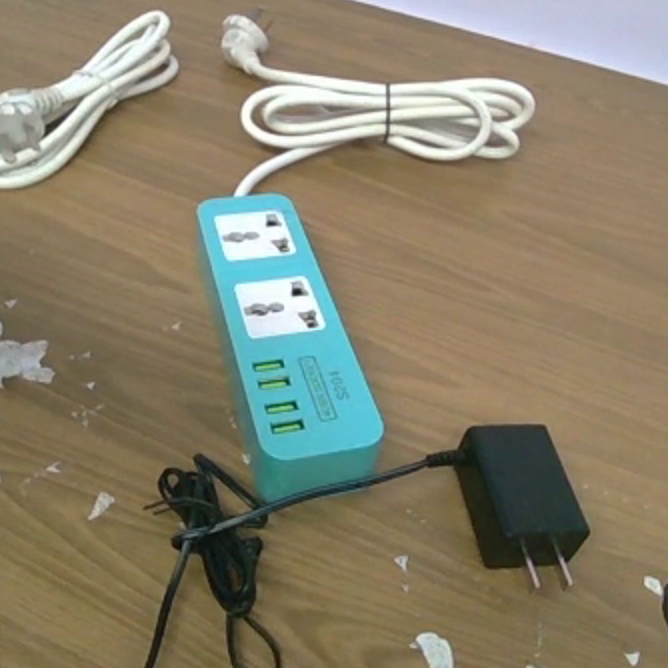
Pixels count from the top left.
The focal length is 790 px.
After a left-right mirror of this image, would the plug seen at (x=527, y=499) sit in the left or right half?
Left
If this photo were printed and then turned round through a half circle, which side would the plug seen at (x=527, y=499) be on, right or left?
Left
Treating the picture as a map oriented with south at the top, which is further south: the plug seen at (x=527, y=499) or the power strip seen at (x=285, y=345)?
The power strip
